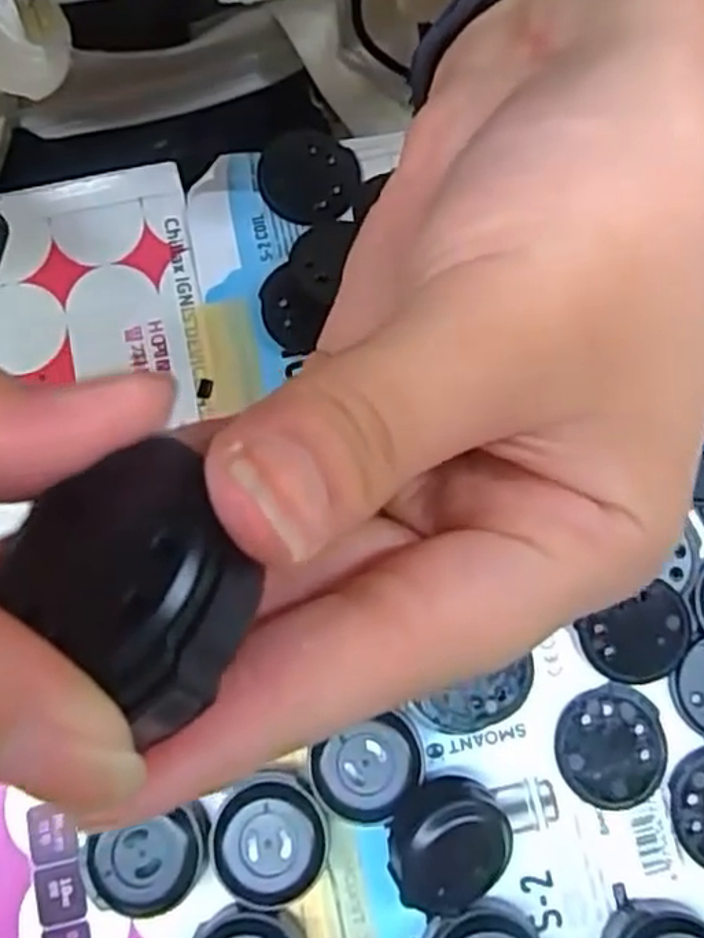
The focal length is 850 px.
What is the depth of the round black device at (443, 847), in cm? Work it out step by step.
Endpoints: (446, 776), (446, 916)
Physical size ~ 3.5 cm
Size in pixels = 916 - 776 = 140 px
Depth = focal length * physical size / size in pixels = 850 * 3.5 / 140 = 21.2 cm
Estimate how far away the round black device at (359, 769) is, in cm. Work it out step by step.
Endpoints: (318, 794), (419, 746)
Physical size ~ 2.9 cm
Size in pixels = sqrt((419 - 318)**2 + (794 - 746)**2) = 112 px
Depth = focal length * physical size / size in pixels = 850 * 2.9 / 112 = 22.0 cm
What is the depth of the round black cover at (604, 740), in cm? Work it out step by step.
Endpoints: (610, 685), (610, 810)
Physical size ~ 3.3 cm
Size in pixels = 810 - 685 = 125 px
Depth = focal length * physical size / size in pixels = 850 * 3.3 / 125 = 22.4 cm
